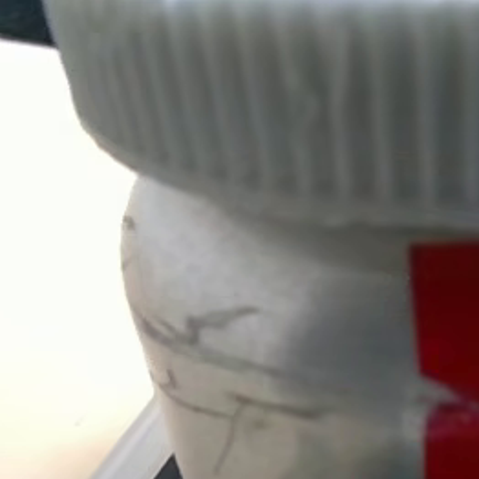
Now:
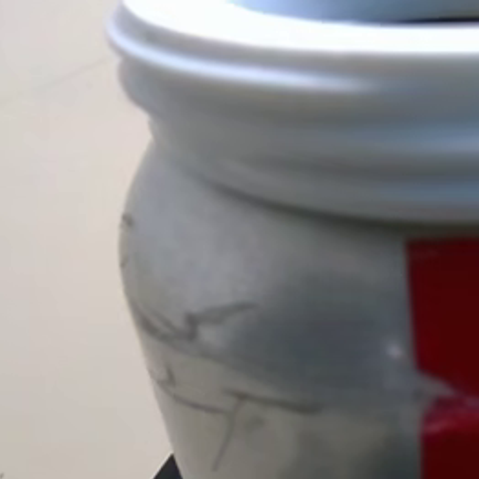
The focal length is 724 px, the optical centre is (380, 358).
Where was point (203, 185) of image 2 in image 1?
moved
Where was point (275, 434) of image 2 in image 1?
moved
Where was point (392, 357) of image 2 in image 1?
moved
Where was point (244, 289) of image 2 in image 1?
moved
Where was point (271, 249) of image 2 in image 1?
moved
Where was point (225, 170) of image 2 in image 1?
moved
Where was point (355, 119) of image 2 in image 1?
moved
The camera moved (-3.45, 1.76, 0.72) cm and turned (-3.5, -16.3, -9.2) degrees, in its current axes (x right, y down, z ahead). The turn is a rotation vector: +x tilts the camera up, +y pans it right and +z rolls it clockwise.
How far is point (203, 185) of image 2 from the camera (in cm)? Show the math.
In image 1: it moved, so can't triangulate
Depth by eye: about 5.9 cm
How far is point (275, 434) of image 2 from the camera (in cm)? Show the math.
In image 1: it moved, so can't triangulate
Depth by eye: about 6.0 cm
